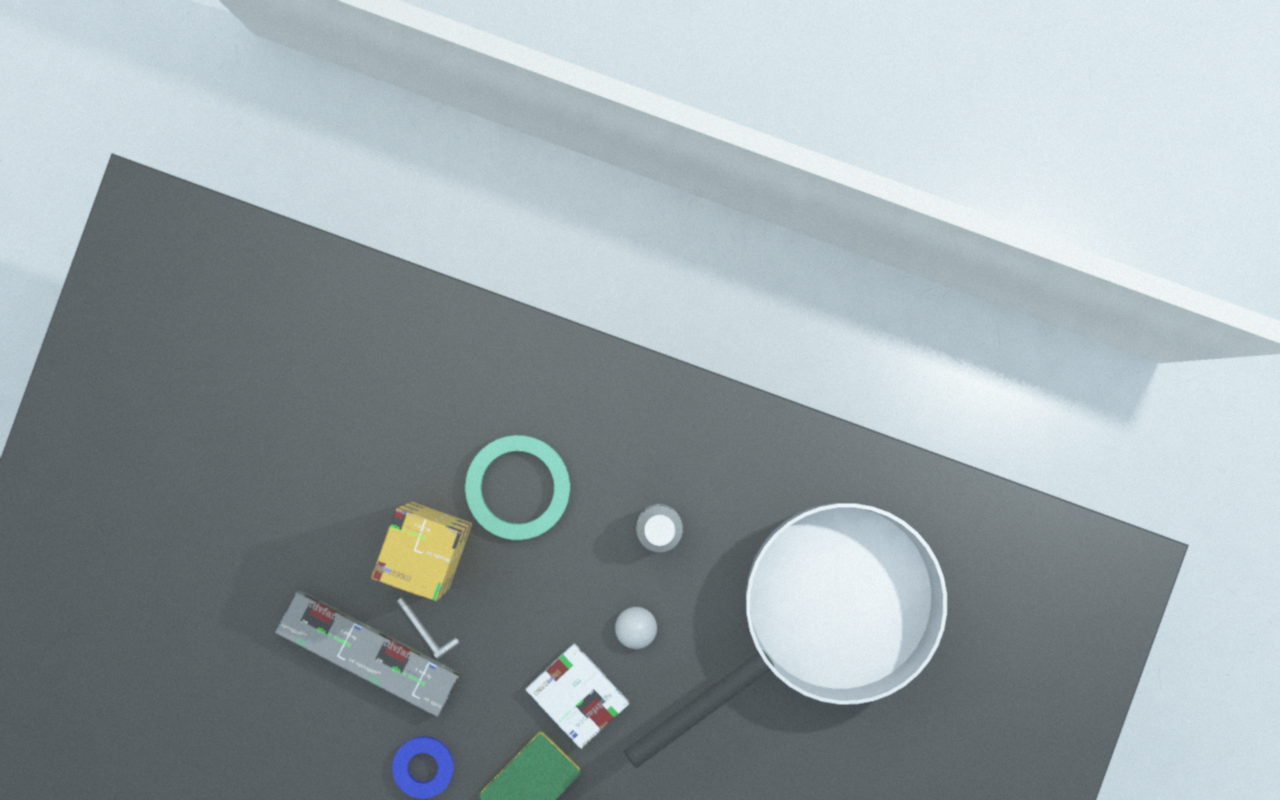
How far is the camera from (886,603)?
345.1 cm

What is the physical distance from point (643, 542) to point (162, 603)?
19.94 inches

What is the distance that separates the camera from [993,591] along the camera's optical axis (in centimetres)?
345.6

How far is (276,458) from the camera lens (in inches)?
136.05

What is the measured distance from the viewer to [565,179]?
13.756 feet

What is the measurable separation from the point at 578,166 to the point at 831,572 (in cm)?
92.0

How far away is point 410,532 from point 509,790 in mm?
348

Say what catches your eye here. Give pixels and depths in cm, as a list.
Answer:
- bottle (659,528): 335.3 cm

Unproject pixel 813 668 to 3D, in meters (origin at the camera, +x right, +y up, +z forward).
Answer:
(0.179, -0.277, 3.451)

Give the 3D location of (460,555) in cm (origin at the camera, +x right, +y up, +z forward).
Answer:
(-18.5, -16.0, 344.4)

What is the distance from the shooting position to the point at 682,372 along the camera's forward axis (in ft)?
11.338

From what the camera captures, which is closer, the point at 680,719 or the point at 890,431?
the point at 680,719

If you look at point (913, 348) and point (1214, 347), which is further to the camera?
point (913, 348)

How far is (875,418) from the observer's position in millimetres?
4192

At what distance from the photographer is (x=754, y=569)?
334.0 centimetres

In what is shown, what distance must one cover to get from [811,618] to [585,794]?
296 mm

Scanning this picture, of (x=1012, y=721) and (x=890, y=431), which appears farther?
(x=890, y=431)

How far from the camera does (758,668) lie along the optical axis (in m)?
3.339
